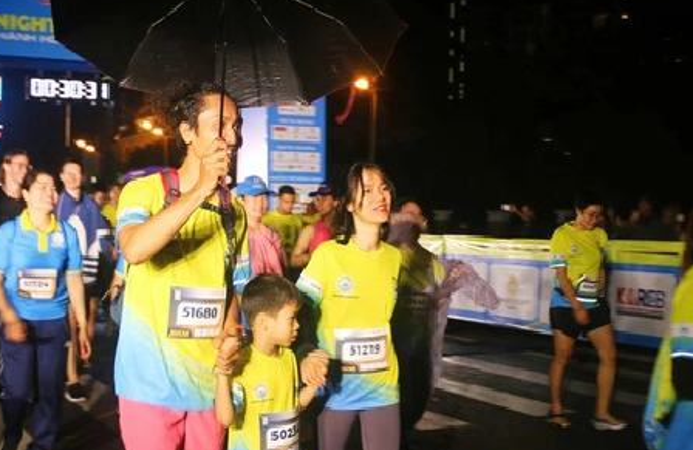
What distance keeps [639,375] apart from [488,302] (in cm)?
401

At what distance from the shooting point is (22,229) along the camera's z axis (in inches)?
253

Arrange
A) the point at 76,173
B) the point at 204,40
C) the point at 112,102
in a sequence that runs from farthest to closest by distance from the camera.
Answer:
the point at 112,102
the point at 76,173
the point at 204,40

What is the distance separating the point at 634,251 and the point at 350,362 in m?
9.44

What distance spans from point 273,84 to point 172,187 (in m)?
0.75

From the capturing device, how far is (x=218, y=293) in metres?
3.63

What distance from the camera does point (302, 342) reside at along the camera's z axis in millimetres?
4254

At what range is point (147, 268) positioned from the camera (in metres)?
3.53

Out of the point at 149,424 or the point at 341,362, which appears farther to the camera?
the point at 341,362

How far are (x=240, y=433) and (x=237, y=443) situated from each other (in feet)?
0.14

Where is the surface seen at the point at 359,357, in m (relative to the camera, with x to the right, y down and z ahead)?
(0.06, 0.61, 4.20)

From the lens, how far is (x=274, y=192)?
659 inches

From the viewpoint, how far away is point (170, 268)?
3.52 meters

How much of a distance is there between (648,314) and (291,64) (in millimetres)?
9760

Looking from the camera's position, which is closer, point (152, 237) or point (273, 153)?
point (152, 237)

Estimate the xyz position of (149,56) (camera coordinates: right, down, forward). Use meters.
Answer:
(-0.83, -0.71, 3.91)

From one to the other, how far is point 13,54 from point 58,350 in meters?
10.2

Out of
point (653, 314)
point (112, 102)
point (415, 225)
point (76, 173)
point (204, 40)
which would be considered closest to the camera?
point (204, 40)

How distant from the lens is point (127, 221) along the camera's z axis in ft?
11.2

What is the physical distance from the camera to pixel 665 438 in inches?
132

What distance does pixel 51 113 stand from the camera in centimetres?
4710

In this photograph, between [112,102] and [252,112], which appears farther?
[112,102]

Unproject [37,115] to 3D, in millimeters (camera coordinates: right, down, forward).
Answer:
(-15710, -5582, 46758)
